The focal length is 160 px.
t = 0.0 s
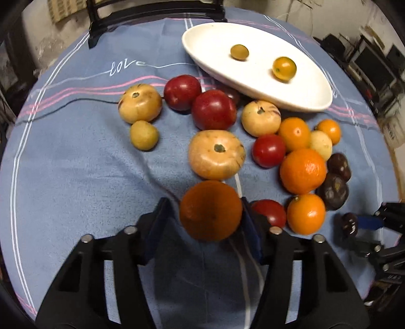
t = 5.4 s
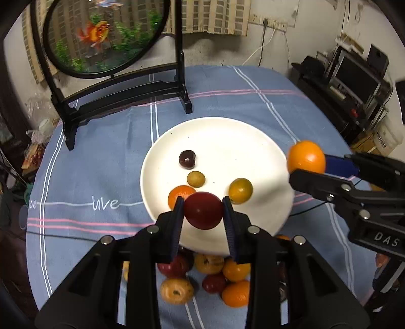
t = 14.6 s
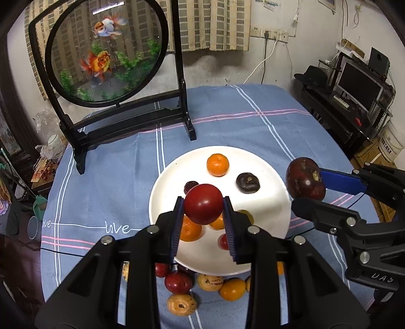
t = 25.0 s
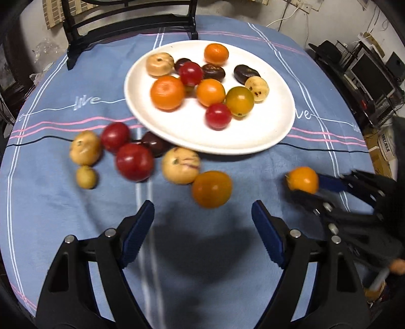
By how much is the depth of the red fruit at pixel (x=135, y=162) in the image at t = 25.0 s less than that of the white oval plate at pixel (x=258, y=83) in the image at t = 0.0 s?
4.1 cm

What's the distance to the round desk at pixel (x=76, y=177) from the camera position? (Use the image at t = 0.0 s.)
approx. 11.6 cm

